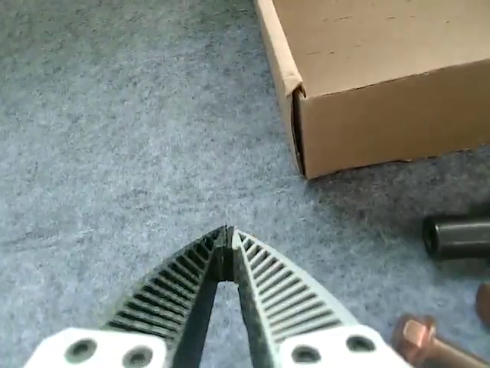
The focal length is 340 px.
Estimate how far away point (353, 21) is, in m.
0.203
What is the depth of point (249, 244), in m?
0.116
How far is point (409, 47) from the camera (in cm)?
18.6
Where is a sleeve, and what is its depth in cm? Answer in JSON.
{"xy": [459, 237], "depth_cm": 12.9}
